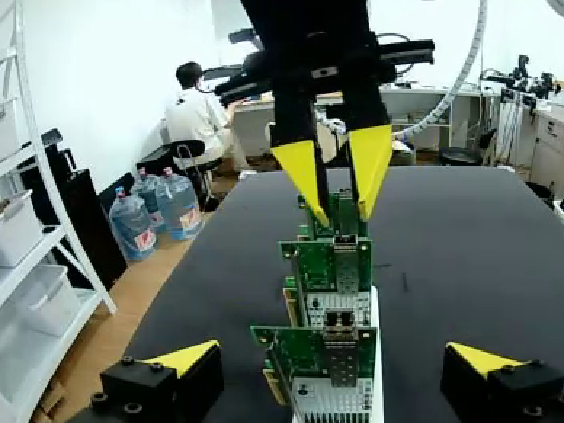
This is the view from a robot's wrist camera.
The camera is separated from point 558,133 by 49.5 in.
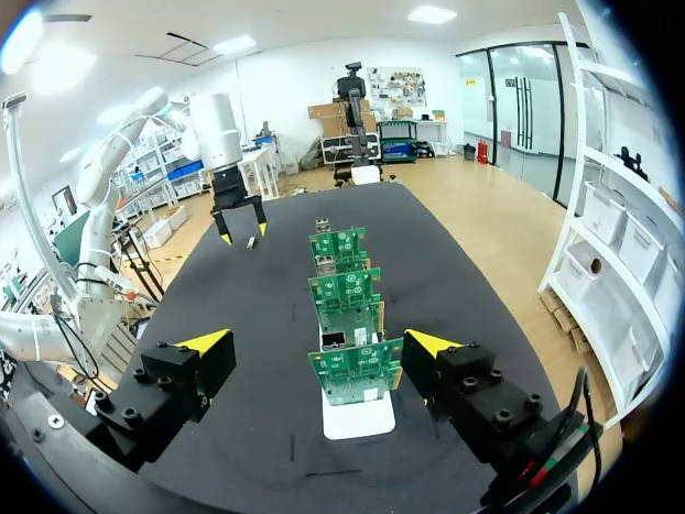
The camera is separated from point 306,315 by 14.2 in.
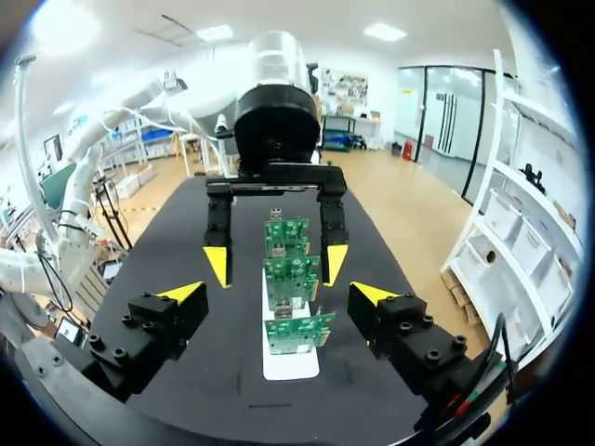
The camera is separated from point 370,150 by 158.4 in.
